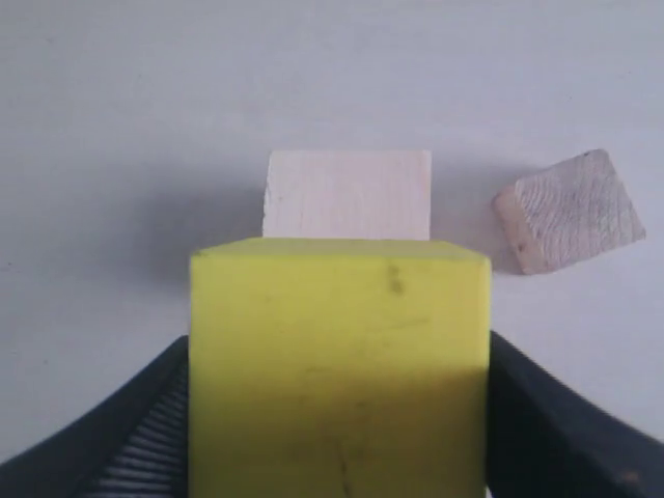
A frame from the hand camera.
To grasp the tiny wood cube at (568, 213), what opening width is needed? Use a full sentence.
The true width of the tiny wood cube at (568, 213) is 6.6 centimeters.
